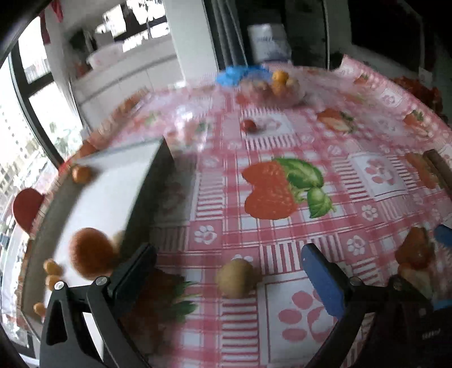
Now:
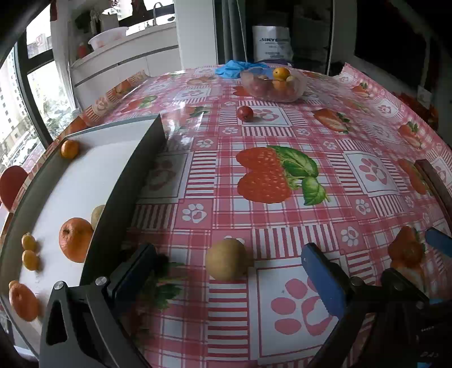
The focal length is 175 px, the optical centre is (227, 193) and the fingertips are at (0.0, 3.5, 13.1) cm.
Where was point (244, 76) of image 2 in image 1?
[243, 85]
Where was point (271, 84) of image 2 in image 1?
[271, 91]
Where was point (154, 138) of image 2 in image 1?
[162, 159]
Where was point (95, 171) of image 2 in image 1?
[108, 195]
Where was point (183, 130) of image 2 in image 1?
[189, 149]
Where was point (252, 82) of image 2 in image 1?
[251, 91]
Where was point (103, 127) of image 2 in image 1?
[111, 151]
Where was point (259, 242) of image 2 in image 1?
[266, 259]
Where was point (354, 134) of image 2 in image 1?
[359, 132]
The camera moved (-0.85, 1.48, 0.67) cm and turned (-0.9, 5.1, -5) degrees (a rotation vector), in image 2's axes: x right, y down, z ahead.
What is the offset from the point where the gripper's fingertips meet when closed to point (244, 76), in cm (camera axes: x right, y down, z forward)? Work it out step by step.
Same point in image 1: (243, 85)
Lens distortion: too large to triangulate
Depth ~ 25.3 cm
Right of the camera ~ 2.9 cm
Down from the camera ~ -20.3 cm
From the fingertips = (right, down, depth) - fingertips = (2.9, -20.3, 25.3) - (0.0, 3.5, 13.1) = (2.9, -23.8, 12.2) cm
Between the fingers? no
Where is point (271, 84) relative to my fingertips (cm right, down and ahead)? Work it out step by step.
Same point in image 1: (271, 91)
Lens distortion: too large to triangulate
Depth ~ 23.4 cm
Right of the camera ~ 6.9 cm
Down from the camera ~ -17.4 cm
From the fingertips = (right, down, depth) - fingertips = (6.9, -17.4, 23.4) - (0.0, 3.5, 13.1) = (6.9, -20.9, 10.3) cm
Between the fingers? no
